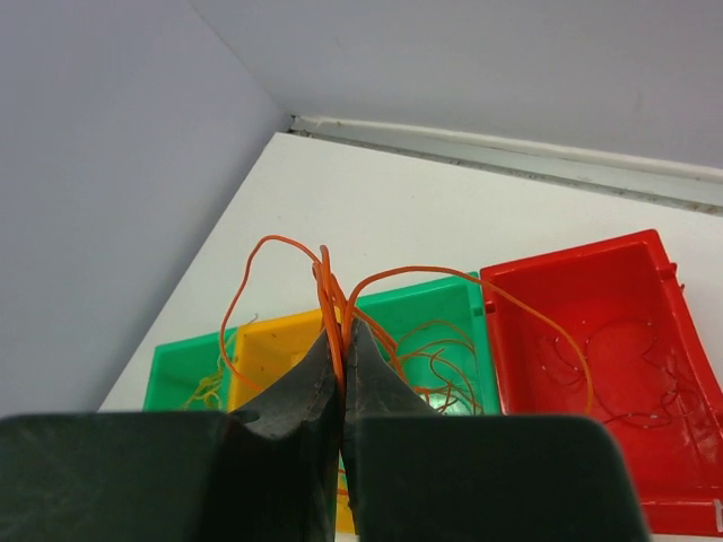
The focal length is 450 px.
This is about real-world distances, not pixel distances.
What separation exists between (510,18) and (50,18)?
1.535 ft

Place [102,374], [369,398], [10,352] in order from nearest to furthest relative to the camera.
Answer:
[369,398] < [10,352] < [102,374]

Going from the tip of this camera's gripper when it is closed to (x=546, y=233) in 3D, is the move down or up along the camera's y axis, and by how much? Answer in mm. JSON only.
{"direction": "up", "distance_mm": 57}

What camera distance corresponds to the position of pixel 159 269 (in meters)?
0.649

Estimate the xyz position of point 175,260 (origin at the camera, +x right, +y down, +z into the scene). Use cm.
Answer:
(-28.0, -2.1, 66.2)

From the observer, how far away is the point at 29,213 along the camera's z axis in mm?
511

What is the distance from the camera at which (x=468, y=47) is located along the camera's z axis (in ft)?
1.288

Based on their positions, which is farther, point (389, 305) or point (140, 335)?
point (140, 335)

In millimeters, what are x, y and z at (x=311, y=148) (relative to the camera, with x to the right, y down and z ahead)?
(-75, -179, 635)

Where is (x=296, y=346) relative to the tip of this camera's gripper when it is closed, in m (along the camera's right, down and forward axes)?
(-0.063, 0.054, 0.306)

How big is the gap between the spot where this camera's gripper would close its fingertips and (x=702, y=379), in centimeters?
22.1

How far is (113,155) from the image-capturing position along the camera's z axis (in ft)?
1.817

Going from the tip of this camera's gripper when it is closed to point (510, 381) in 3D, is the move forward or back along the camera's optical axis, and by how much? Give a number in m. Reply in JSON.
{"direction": "forward", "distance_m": 0.147}

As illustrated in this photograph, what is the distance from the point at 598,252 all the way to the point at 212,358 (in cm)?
37.5

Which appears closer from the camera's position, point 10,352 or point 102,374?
point 10,352

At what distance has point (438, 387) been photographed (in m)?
0.391

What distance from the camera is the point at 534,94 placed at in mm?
401

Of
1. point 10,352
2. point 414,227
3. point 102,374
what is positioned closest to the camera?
point 414,227

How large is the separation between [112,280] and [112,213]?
9.3 centimetres

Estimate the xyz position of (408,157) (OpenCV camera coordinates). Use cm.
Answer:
(5.3, -14.0, 53.3)

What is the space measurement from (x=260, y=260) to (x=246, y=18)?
295 mm

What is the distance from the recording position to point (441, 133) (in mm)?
531

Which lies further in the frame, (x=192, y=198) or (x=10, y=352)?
(x=192, y=198)

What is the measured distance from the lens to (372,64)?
0.490 m

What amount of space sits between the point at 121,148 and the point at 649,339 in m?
0.602

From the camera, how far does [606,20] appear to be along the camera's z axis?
303mm

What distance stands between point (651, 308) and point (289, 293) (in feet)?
1.204
